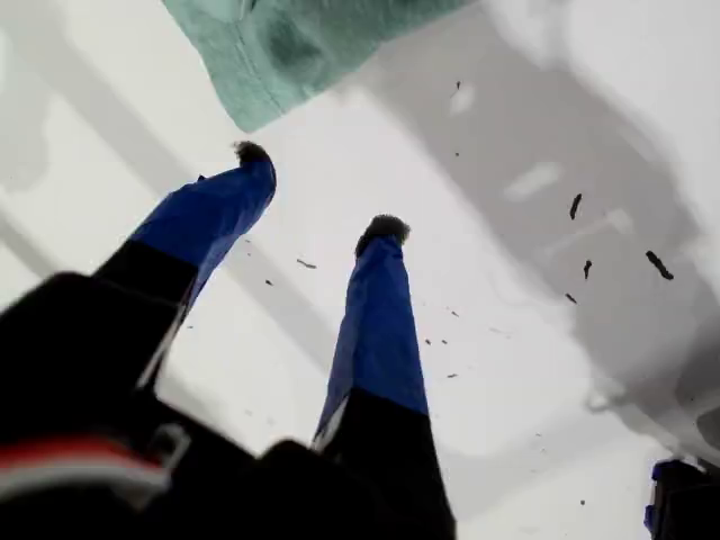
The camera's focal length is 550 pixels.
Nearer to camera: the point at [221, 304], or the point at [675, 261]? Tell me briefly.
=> Should be the point at [675, 261].
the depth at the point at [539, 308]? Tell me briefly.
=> Around 24.6 centimeters.
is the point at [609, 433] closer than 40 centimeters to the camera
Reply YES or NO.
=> YES.
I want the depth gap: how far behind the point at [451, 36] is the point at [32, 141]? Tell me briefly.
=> 10.6 centimeters more distance.
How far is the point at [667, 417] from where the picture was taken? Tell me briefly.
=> Depth: 26.1 centimeters.
